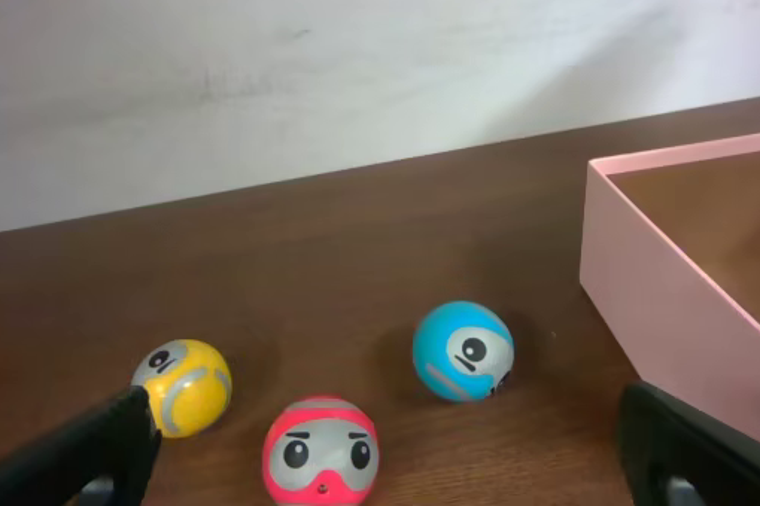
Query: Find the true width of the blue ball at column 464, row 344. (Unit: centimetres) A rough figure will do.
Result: 6 centimetres
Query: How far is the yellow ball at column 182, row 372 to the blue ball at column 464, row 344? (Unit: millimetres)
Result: 161 millimetres
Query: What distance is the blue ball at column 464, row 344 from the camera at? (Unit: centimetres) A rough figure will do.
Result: 26 centimetres
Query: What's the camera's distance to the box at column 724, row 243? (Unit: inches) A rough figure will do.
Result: 14 inches
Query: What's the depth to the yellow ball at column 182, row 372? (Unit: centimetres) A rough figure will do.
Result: 28 centimetres
